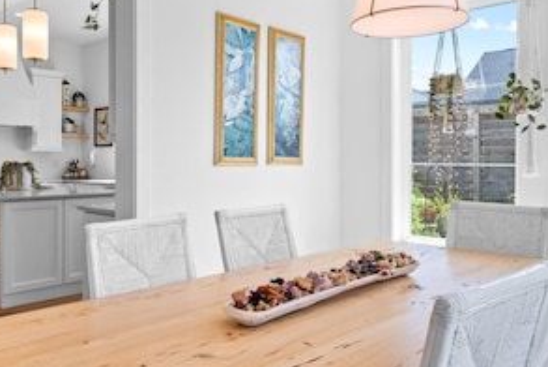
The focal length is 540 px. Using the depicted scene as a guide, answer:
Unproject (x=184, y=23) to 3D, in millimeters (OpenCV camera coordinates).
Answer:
(-523, -918, 3052)

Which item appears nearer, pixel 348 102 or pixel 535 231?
pixel 535 231

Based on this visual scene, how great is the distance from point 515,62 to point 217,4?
186cm

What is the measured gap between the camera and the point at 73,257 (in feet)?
14.5

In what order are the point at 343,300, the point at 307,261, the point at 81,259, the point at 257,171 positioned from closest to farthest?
the point at 343,300, the point at 307,261, the point at 257,171, the point at 81,259

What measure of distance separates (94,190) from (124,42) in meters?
2.11

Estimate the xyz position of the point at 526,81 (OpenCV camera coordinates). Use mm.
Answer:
(1470, -607, 3338)

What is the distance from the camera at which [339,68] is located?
4.20 meters

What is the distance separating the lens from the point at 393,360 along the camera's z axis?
120cm

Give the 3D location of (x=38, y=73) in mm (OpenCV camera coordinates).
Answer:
(-3112, -1443, 6860)

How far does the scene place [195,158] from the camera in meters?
3.15

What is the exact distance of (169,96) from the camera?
299cm

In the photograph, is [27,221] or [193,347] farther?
[27,221]

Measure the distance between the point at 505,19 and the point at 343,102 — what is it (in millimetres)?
1212

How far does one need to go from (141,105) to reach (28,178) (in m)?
2.49

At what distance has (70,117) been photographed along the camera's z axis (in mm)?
7723

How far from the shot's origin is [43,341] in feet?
3.97

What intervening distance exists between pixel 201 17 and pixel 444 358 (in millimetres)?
2691

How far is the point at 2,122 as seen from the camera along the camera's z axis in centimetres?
645

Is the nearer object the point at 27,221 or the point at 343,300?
the point at 343,300

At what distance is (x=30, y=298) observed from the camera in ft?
13.5

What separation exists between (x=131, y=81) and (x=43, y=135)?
483 cm

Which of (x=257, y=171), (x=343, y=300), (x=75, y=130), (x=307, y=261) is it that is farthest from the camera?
(x=75, y=130)
